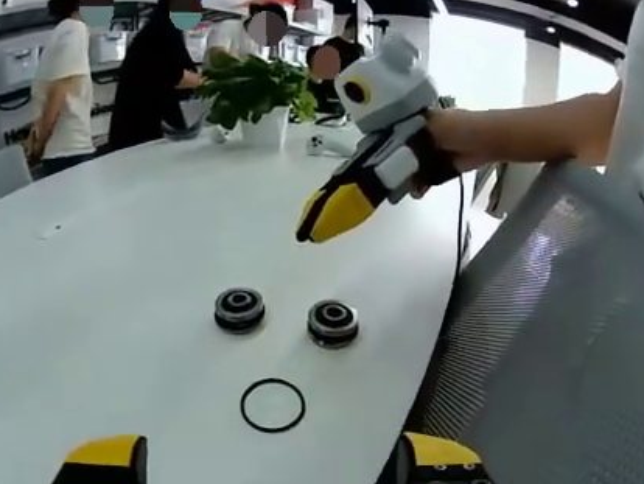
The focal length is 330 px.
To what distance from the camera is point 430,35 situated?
4.51 m

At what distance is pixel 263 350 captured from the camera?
244 millimetres

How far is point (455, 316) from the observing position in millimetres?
326

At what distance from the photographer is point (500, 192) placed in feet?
3.12

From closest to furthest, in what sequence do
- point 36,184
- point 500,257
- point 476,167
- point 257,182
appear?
point 476,167, point 500,257, point 257,182, point 36,184

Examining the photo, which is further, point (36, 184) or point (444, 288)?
point (36, 184)

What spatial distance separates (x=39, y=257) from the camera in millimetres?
351

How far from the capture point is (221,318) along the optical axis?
25.3 centimetres

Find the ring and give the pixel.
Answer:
[274, 403]

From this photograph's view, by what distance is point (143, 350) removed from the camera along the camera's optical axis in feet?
0.75

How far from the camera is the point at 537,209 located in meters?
0.29

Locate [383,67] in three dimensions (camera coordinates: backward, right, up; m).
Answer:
(-0.245, 0.054, 0.147)

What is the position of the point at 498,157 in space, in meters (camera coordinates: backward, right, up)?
(-0.286, 0.175, 0.088)

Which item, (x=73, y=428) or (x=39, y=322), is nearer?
(x=73, y=428)

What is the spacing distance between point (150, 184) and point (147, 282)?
15.76 inches

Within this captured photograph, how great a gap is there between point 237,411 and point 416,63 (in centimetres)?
30.6

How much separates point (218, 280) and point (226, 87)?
70.6 centimetres

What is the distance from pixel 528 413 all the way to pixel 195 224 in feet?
1.47
